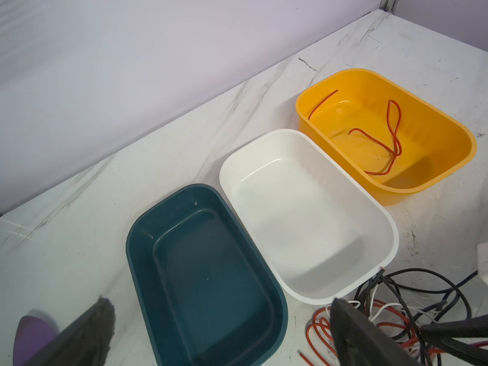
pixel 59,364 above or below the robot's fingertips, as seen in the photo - below
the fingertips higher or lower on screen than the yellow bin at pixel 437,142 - lower
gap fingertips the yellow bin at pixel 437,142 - 43.8 cm
